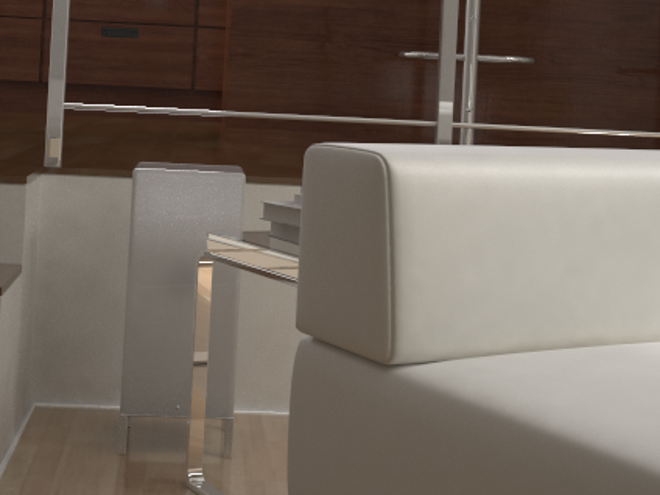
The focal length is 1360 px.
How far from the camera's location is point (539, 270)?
1.40 m

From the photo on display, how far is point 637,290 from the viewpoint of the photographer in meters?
1.46

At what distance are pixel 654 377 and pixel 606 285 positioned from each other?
214 millimetres

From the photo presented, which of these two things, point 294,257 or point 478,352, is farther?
point 294,257

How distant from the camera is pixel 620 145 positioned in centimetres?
400

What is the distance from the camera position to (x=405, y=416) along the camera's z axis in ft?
4.22

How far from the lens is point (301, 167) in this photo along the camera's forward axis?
9.70 feet

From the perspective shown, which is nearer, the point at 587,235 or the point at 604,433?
the point at 604,433

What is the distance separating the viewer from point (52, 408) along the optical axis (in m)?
2.62

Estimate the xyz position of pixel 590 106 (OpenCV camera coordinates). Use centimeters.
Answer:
(76, -41, 397)

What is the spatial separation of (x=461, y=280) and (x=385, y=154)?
0.14 m

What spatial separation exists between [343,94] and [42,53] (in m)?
2.01

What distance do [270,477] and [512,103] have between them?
1959 millimetres

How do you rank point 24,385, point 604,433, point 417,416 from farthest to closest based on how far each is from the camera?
point 24,385
point 417,416
point 604,433

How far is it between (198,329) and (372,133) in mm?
1845

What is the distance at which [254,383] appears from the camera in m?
2.67

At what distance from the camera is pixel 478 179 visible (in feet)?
4.48

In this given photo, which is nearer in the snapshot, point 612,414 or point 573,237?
point 612,414

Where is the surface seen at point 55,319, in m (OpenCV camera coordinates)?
(-0.52, 0.14, 2.62)

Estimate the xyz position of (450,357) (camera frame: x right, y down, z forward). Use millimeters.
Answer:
(117, 104, 1355)

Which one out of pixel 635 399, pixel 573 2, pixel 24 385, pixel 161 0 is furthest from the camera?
pixel 161 0

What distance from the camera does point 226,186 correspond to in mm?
2302
